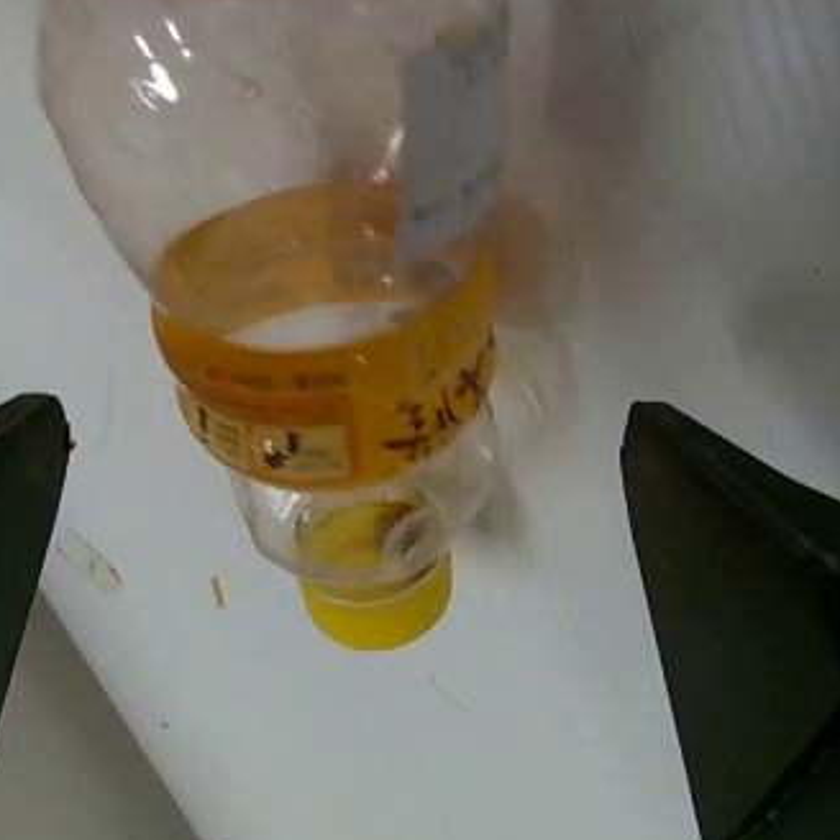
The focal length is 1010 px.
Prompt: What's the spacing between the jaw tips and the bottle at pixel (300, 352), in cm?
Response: 1.5

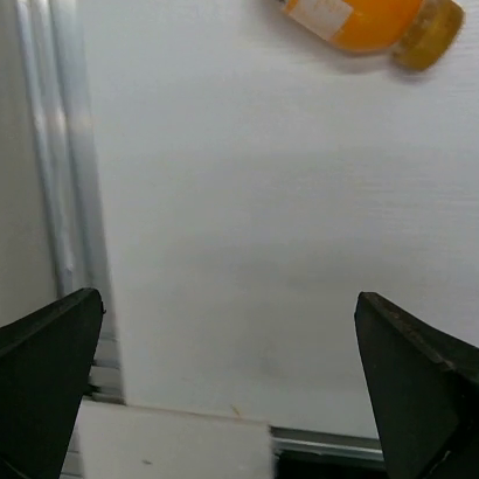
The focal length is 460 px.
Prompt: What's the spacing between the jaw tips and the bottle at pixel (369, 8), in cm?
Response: 17.7

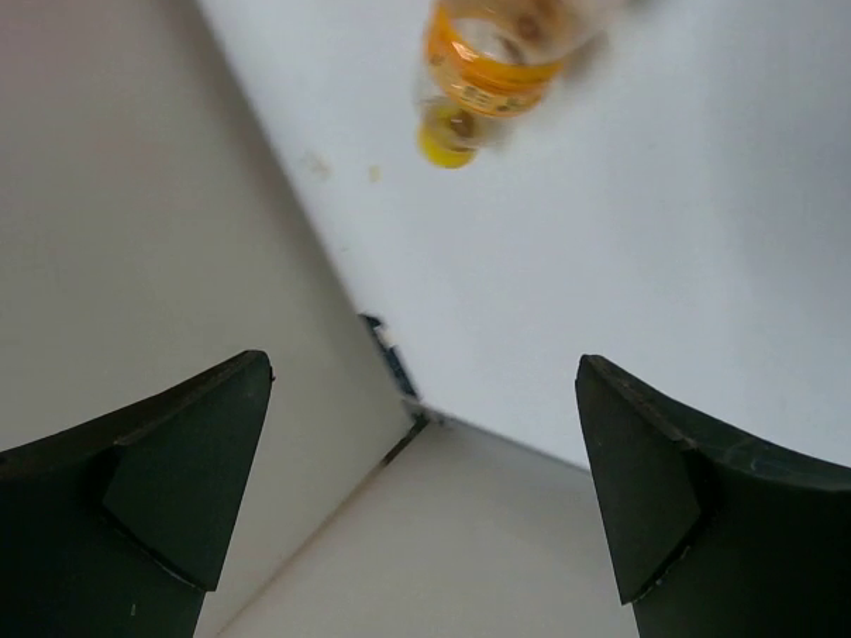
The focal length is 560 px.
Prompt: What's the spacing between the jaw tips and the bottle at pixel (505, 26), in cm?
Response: 14.1

